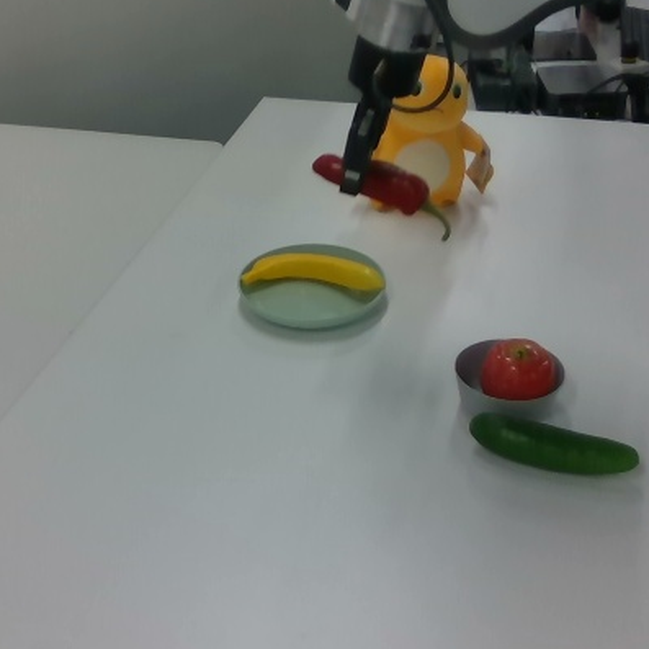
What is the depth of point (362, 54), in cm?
104.1
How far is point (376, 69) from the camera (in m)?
1.035
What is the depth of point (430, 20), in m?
0.994
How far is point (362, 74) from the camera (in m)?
1.048
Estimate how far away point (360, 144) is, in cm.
106.4
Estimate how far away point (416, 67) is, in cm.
103.8
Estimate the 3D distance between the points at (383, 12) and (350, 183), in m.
0.203
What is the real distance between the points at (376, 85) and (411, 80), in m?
0.037
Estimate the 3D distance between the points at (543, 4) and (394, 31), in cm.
17.6
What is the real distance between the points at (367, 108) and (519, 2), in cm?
23.4
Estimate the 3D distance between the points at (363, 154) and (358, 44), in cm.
11.3
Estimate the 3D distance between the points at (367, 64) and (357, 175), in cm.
13.0
